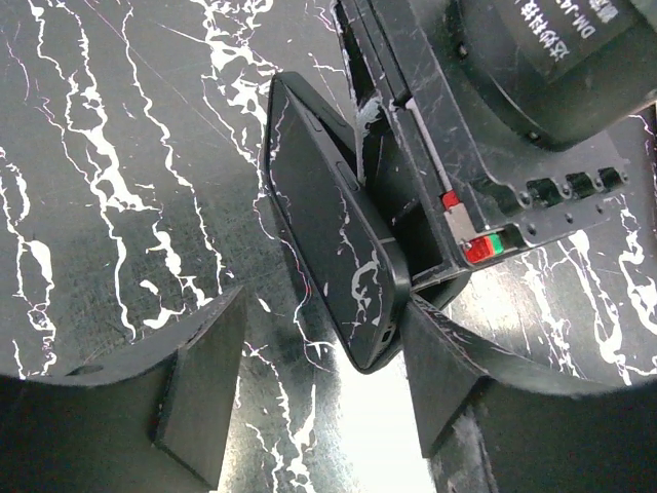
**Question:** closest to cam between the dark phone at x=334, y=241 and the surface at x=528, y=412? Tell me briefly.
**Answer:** The surface at x=528, y=412, by the look of it.

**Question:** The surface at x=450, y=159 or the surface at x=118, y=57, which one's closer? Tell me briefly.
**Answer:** Should be the surface at x=450, y=159.

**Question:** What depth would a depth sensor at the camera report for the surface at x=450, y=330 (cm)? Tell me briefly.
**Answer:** Around 10.5 cm.

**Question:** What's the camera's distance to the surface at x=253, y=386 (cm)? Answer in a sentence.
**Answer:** The camera is 23.5 cm from the surface at x=253, y=386.

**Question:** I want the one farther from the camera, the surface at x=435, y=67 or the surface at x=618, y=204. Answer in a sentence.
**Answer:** It would be the surface at x=618, y=204.

